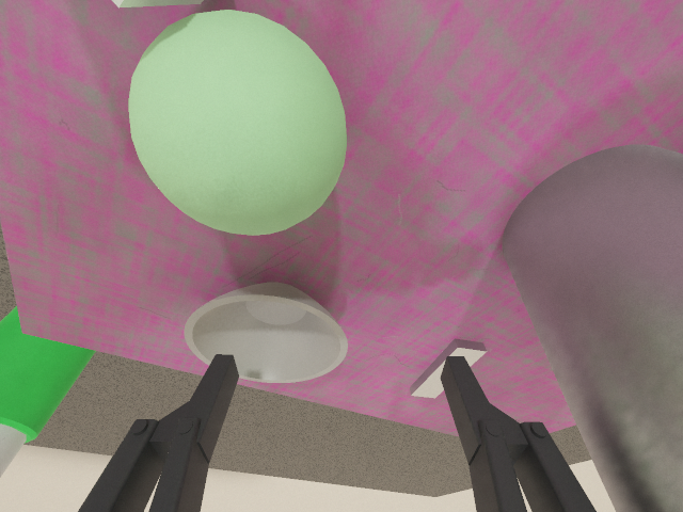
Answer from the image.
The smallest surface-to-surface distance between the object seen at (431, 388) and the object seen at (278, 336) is 8.5 cm.
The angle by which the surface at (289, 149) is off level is 37°.
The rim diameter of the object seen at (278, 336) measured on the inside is 7.7 cm.
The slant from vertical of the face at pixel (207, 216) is 63°.
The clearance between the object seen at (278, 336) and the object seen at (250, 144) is 4.0 cm.
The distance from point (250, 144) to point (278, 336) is 14.9 cm.
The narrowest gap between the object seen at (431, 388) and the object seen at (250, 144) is 15.6 cm.
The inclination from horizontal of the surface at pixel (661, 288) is 84°.
